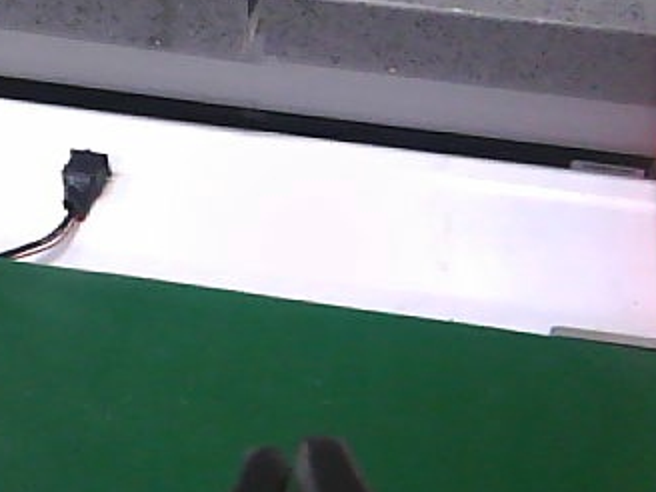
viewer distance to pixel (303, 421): 344 millimeters
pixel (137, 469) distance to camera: 329 millimeters
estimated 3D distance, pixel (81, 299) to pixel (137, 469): 79 millimeters
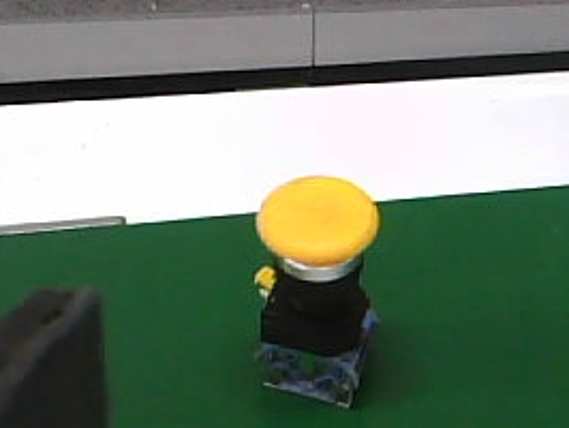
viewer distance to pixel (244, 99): 610 millimeters
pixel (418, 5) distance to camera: 586 millimeters
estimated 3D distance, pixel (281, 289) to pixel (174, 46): 293 millimeters
